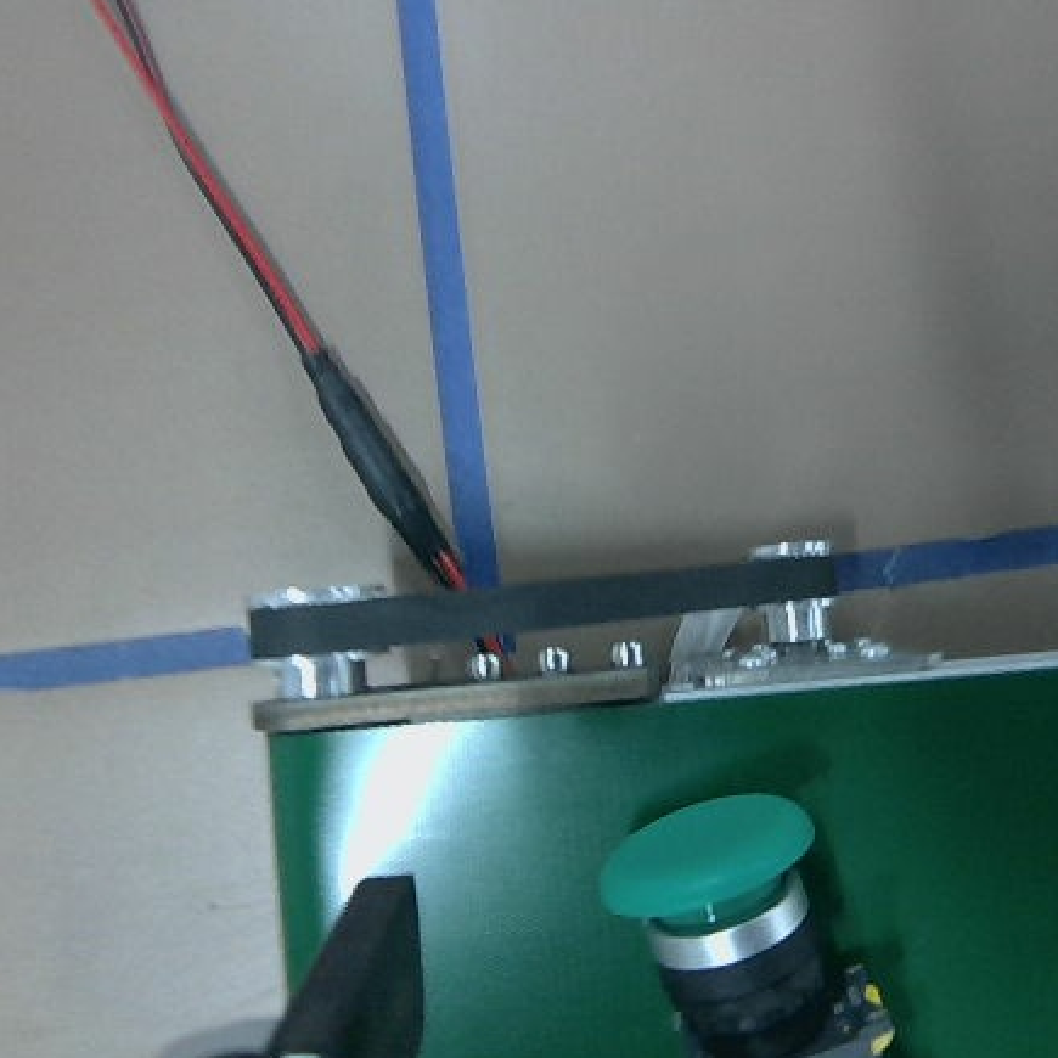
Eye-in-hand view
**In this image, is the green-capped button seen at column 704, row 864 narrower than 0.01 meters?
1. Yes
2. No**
2

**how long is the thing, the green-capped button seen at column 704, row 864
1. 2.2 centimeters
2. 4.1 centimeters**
2

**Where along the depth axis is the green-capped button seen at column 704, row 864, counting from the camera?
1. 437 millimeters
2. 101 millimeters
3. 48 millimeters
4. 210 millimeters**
4

